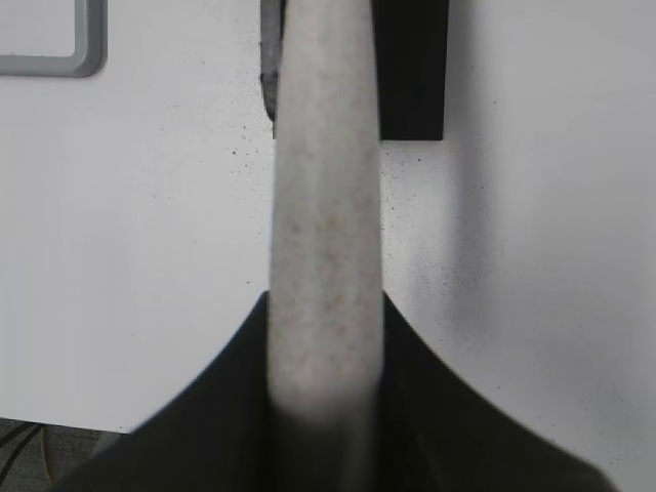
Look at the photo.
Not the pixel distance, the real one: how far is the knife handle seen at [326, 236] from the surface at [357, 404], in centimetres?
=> 2.8 cm.
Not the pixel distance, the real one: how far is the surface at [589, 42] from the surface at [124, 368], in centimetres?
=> 27.3 cm.
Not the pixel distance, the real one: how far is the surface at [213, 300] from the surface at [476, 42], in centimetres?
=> 17.5 cm.
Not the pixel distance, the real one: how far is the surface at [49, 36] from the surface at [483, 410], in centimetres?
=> 26.5 cm.
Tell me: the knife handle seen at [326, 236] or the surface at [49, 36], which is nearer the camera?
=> The knife handle seen at [326, 236].
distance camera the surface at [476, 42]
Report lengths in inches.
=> 8.7 in.
